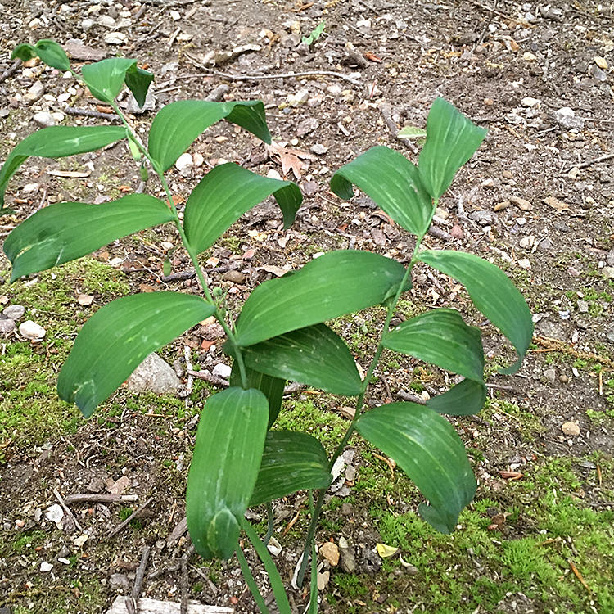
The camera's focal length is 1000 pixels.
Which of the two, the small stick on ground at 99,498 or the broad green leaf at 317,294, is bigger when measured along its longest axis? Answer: It'd be the broad green leaf.
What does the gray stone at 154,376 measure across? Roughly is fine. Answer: I'd say 40 mm.
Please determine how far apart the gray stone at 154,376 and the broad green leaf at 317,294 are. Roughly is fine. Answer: Looks like 346 mm.
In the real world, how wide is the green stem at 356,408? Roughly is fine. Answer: My estimate is 3 mm.
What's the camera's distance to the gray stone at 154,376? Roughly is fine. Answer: 846 mm or so.
